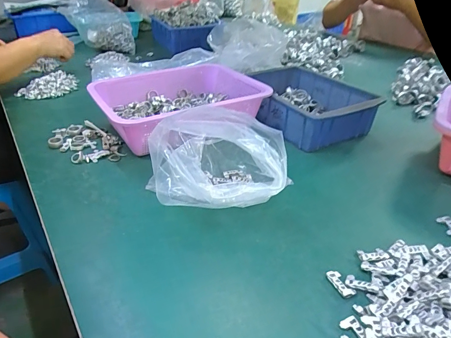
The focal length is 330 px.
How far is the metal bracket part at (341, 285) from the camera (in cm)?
33.9
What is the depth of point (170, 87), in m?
0.60
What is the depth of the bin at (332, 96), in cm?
66.3
